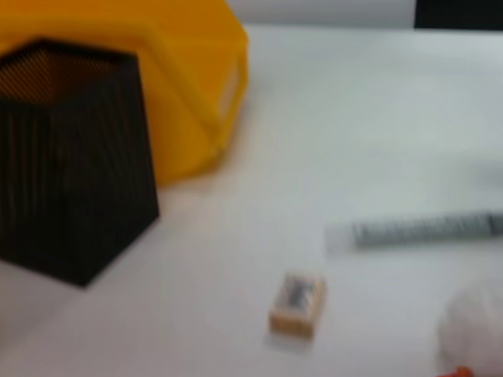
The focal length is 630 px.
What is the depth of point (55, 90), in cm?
38.6
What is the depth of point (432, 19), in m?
1.675
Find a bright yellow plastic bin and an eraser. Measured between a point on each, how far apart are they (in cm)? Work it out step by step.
Bright yellow plastic bin: pixel (162, 11), depth ≈ 50.3 cm
Eraser: pixel (297, 308), depth ≈ 31.4 cm
Difference in the image plane ≈ 21.1 cm
Depth difference = 50.3 - 31.4 = 18.9 cm
Distance = √(difference in the image plane² + depth difference²) = √(21.1² + 18.9²) = 28.3 cm
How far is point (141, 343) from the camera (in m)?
0.312
